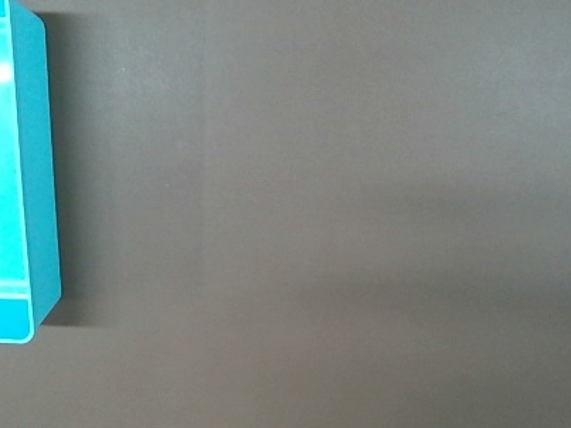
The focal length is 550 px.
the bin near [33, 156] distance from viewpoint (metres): 0.526
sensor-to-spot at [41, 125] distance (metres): 0.552
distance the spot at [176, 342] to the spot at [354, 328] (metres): 0.202
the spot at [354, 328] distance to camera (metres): 0.614
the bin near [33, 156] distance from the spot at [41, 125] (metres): 0.043
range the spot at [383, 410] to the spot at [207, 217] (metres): 0.301
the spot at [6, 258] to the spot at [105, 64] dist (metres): 0.241
